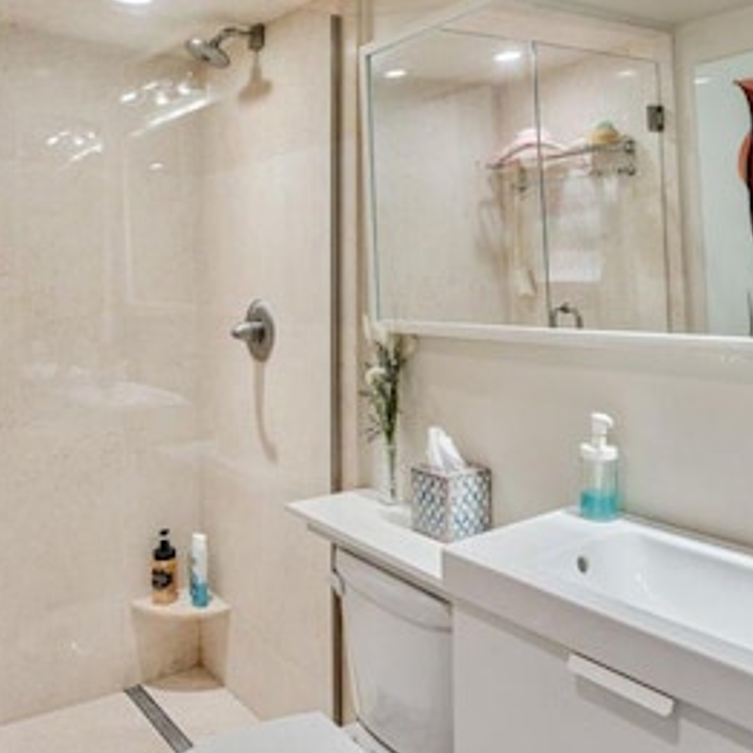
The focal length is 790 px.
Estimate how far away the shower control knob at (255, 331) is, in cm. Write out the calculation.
Endpoints: (236, 323), (271, 358)
Real size: about 14.5 cm
Size in pixels = sqrt((271 - 236)^2 + (358 - 323)^2) = 49 px
Depth = focal length * real size / size in pixels = 790 * 14.5 / 49 = 233.8 cm
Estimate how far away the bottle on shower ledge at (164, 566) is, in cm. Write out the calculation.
Endpoints: (164, 528), (163, 604)
Real size: about 23.7 cm
Size in pixels = sqrt((164 - 163)^2 + (604 - 528)^2) = 76 px
Depth = focal length * real size / size in pixels = 790 * 23.7 / 76 = 246.4 cm
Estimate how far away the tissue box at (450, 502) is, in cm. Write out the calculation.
Endpoints: (410, 502), (491, 502)
Real size: about 17.4 cm
Size in pixels = 491 - 410 = 81 px
Depth = focal length * real size / size in pixels = 790 * 17.4 / 81 = 169.7 cm
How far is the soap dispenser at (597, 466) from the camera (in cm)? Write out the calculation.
Endpoints: (599, 411), (599, 520)
Real size: about 19.8 cm
Size in pixels = 520 - 411 = 109 px
Depth = focal length * real size / size in pixels = 790 * 19.8 / 109 = 143.5 cm
